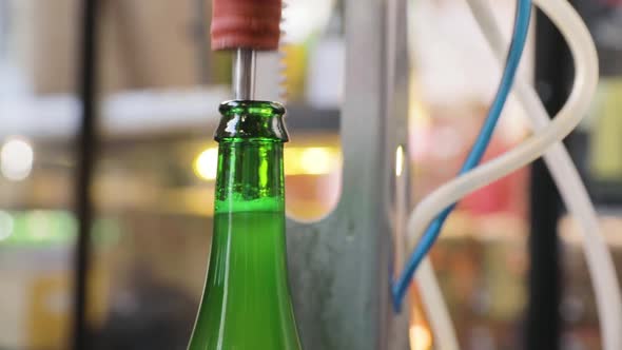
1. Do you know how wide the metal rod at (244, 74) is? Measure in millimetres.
9 millimetres
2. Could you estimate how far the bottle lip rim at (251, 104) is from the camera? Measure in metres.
0.450 metres
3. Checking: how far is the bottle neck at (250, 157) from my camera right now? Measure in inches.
18.1 inches
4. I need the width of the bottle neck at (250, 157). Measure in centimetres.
2.8 centimetres
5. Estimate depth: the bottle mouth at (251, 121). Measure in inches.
17.9 inches
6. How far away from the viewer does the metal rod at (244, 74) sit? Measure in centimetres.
43.9 centimetres
